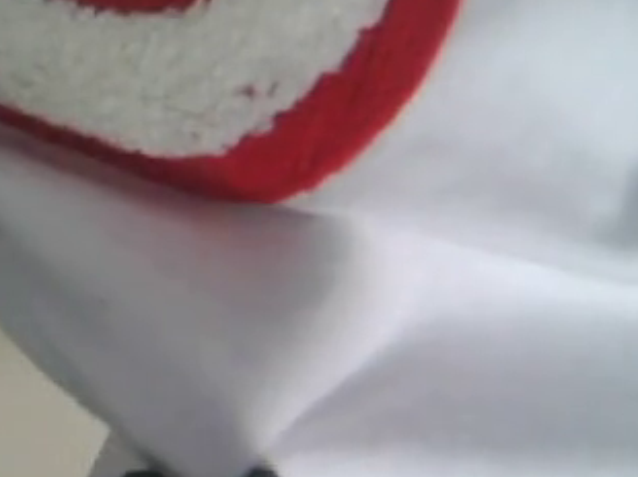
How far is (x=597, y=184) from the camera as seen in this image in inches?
7.99

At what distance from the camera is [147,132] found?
0.185 metres

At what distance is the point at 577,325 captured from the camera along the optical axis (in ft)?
0.685

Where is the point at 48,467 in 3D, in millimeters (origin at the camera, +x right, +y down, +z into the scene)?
(-65, 56, 239)

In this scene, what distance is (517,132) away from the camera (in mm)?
200

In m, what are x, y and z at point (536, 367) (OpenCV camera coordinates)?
(0.043, 0.026, 0.208)

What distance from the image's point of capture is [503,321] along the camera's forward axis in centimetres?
20.6

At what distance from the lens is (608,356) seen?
0.691 ft

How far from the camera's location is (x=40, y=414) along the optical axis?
0.791 ft

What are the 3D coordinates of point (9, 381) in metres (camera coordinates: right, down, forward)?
(-0.076, 0.035, 0.242)

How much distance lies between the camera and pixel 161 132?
18.5 cm

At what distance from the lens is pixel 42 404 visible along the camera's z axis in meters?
0.241
